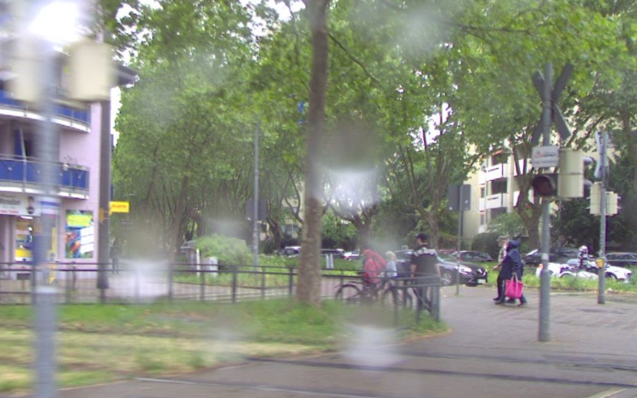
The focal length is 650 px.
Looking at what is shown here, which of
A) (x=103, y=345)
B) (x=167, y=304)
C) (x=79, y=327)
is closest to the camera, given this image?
(x=103, y=345)

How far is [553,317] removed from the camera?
14.6 m

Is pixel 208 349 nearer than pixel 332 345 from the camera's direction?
Yes

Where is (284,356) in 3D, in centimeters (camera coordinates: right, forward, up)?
(-46, 878, -207)

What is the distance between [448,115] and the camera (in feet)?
156

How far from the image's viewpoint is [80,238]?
86.0 feet

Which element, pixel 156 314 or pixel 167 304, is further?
pixel 167 304

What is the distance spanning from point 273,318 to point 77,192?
16.8 meters

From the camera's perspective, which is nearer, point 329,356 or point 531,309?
point 329,356

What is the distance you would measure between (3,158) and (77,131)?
413cm

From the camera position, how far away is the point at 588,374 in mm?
8347

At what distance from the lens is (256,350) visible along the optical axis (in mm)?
9051

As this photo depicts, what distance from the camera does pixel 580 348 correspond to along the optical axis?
34.7 feet

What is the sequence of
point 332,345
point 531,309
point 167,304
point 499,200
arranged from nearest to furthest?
point 332,345
point 167,304
point 531,309
point 499,200

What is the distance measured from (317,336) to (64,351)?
3.97 meters

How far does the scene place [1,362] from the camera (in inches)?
298

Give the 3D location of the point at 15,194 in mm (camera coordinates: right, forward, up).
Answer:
(-11551, 23579, 246)

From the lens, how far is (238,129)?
32.0 meters

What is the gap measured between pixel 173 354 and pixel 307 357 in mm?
1909

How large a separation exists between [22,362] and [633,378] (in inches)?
293

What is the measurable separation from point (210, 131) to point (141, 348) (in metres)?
27.2

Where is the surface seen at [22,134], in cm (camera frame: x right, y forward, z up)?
(-1230, 2590, 263)

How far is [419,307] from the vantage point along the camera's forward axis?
13090mm
